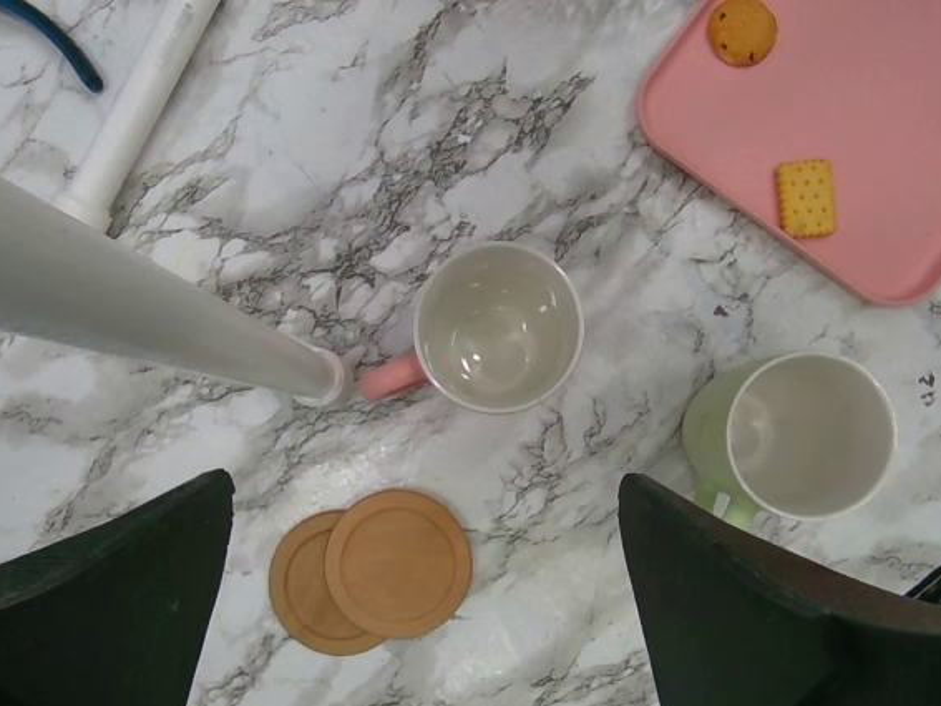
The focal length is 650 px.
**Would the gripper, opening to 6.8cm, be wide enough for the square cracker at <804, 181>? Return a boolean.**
true

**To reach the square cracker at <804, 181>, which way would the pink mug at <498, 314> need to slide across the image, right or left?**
right

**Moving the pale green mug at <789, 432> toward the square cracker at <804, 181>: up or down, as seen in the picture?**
up

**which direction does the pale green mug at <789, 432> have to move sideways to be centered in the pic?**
left

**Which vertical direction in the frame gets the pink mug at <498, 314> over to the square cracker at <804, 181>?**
up

